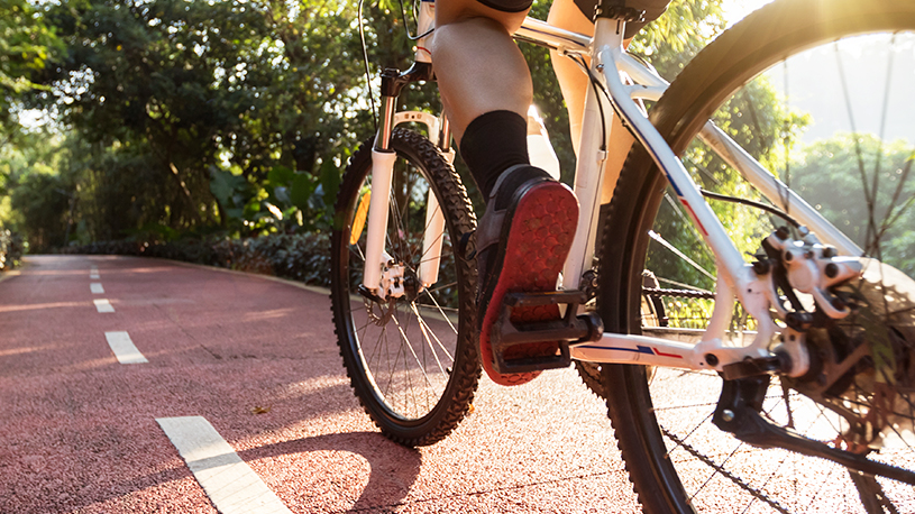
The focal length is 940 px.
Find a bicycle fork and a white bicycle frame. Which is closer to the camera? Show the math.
Bicycle fork: at (385, 158), depth ≈ 196.8 cm
White bicycle frame: at (629, 104), depth ≈ 125.4 cm
Comparison: 125.4 < 196.8
Closer to the camera: white bicycle frame
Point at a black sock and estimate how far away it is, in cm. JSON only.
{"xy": [494, 147], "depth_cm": 129.6}
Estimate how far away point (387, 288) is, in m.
1.947
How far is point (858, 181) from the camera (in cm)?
106.8
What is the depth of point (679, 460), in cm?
116.9
